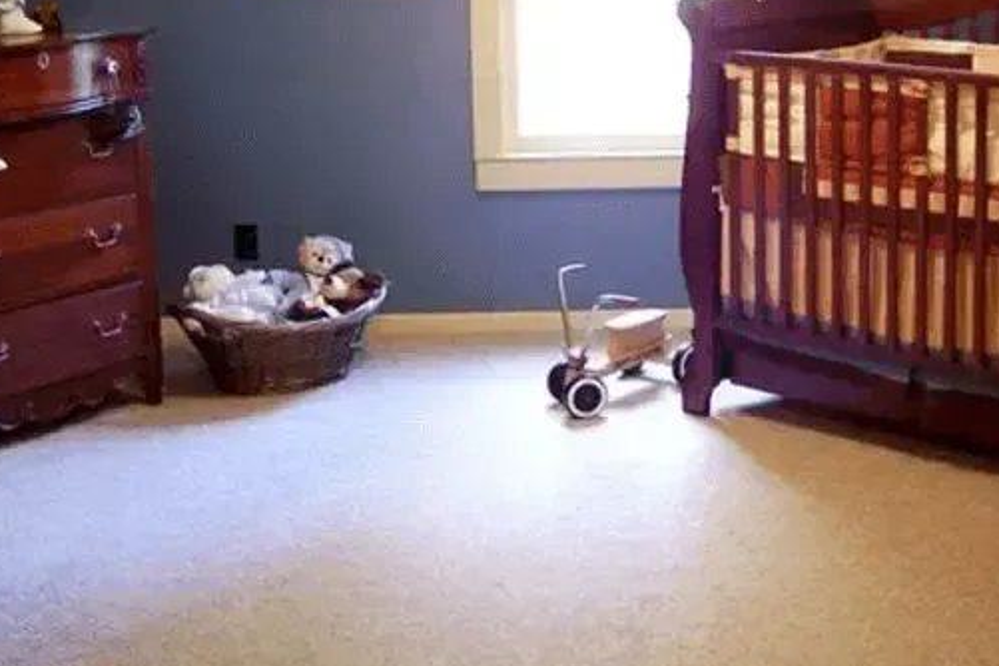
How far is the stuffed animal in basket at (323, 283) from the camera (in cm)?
444.5
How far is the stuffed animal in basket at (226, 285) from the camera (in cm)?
433.2
